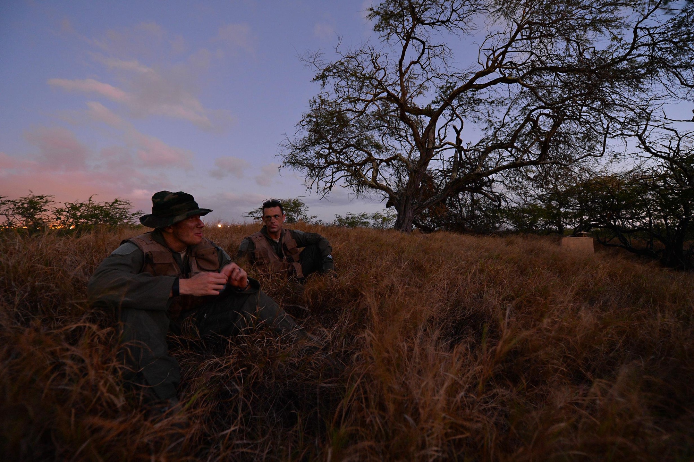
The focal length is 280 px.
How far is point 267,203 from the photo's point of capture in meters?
3.87

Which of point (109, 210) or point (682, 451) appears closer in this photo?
point (682, 451)

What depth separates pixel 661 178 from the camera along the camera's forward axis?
7098 millimetres

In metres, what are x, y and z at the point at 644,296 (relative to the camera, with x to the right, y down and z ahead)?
(3.48, 0.77, 3.22)

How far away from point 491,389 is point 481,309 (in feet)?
3.31

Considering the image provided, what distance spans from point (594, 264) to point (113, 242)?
719cm

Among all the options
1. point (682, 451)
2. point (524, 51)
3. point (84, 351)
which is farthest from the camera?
point (524, 51)

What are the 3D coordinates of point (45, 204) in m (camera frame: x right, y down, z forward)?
(-5.03, -0.45, 4.60)

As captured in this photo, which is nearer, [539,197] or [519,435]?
[519,435]

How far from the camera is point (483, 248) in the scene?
20.0ft

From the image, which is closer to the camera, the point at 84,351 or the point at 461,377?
the point at 84,351

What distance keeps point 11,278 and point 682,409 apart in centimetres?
425

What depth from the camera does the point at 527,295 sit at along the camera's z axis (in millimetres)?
2867

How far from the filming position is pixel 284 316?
2283 millimetres

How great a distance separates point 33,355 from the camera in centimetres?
125

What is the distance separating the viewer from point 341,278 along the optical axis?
303cm

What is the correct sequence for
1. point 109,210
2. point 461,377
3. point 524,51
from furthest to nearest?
point 524,51 → point 109,210 → point 461,377

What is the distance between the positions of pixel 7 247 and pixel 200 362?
2.39m

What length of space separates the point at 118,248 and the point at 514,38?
1236 centimetres

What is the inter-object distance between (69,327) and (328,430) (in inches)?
59.9

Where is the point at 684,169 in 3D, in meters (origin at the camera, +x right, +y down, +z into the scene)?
(8.23, -1.50, 6.72)

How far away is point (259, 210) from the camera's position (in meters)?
15.9

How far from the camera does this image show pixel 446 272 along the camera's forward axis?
11.4ft
